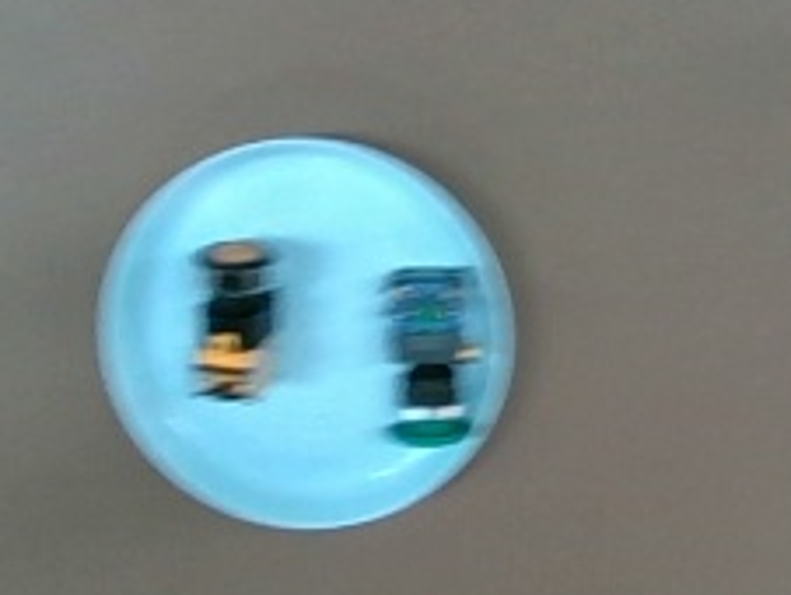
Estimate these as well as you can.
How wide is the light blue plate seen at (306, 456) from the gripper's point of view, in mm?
192 mm
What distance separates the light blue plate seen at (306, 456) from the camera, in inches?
25.5 in
